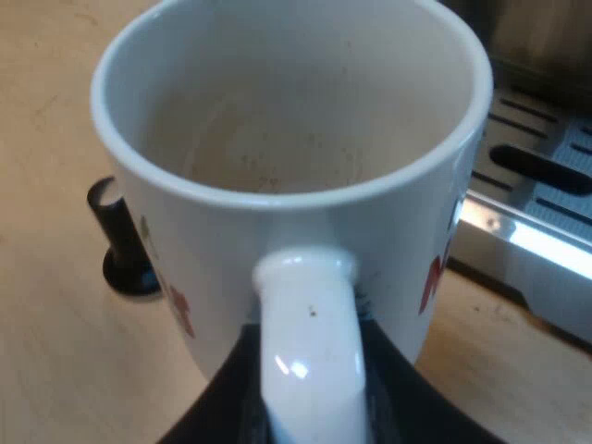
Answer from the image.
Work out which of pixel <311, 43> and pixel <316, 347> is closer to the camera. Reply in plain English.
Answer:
Pixel <316, 347>, I think.
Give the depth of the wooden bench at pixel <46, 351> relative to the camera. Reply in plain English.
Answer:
The depth is 32.4 centimeters.
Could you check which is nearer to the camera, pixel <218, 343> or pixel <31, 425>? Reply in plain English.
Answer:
Pixel <218, 343> is the nearer one.
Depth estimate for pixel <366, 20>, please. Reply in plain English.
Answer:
I'd estimate 14.6 centimeters.
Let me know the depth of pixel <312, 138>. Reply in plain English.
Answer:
Close to 17.6 centimeters.
